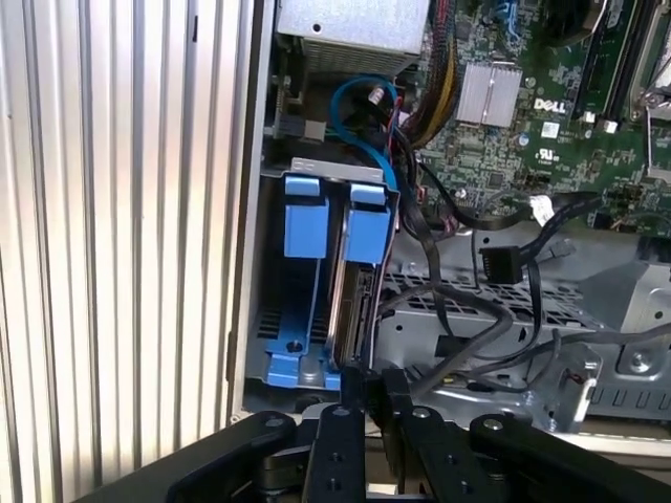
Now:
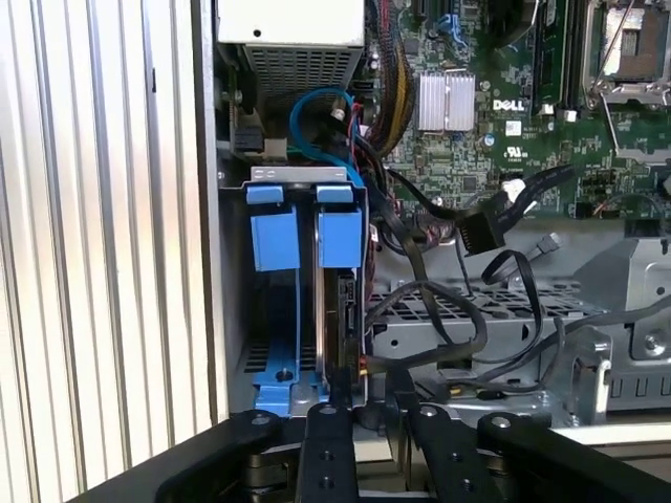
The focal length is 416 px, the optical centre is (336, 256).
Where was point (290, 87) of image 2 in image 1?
[337, 70]
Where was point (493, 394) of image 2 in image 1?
[482, 387]
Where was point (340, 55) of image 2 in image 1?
[395, 57]
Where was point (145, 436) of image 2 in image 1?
[154, 371]
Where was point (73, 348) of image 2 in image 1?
[95, 284]
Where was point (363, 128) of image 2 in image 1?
[401, 116]
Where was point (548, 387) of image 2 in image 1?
[534, 388]
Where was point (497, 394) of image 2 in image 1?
[486, 388]
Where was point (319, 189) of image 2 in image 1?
[354, 187]
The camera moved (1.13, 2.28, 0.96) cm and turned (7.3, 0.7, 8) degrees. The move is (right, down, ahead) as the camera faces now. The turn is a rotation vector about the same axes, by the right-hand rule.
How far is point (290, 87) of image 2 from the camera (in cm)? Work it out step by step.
Match in image 1: (337, 70)
Lens distortion: small
With the camera's turn undone = (337, 70) rotated by (-7.3, -0.7, -8) degrees = (311, 132)
Shift in y = 132 − 87 = 45 px
Pixels from centre = 132 − 256 = -124 px
Depth = (focal length × move down − pixels from centre × move ahead) / shift = (416 × 2.28 − (-124) × 0.96) / 45 = (948.48 − (-119.04)) / 45 = 1067.52 / 45 = 23.7 cm
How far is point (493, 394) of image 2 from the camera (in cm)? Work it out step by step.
Match in image 1: (482, 387)
Lens distortion: small
With the camera's turn undone = (482, 387) rotated by (-7.3, -0.7, -8) degrees = (504, 424)
Shift in y = 424 − 394 = 30 px
Pixels from centre = 424 − 256 = 168 px
Depth = (focal length × move down − pixels from centre × move ahead) / shift = (416 × 2.28 − 168 × 0.96) / 30 = (948.48 − 161.28) / 30 = 787.2 / 30 = 26.2 cm
